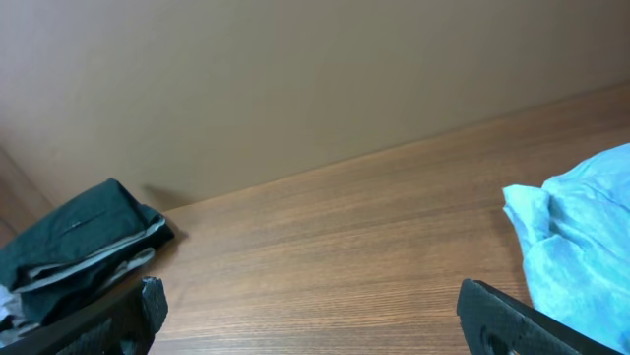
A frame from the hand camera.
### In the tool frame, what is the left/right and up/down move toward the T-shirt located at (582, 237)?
Right by 22.8 centimeters, down by 8.7 centimeters

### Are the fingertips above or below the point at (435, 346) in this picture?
Above

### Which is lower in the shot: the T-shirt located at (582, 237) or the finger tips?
The finger tips

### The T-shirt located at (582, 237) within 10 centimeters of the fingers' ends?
No

